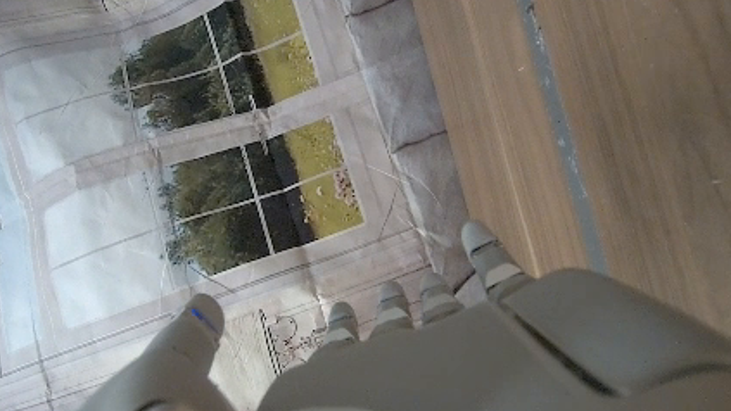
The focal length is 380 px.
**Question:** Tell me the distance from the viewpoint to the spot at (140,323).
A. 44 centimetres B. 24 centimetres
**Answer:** A

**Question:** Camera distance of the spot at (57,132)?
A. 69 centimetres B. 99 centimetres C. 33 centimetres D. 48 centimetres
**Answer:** D

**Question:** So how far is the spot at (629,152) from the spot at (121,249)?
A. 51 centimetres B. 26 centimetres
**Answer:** A

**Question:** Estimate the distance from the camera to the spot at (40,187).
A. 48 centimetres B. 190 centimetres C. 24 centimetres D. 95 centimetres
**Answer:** A

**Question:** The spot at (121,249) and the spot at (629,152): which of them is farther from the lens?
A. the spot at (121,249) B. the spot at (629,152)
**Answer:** A

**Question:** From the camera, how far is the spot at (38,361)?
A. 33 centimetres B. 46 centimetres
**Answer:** B

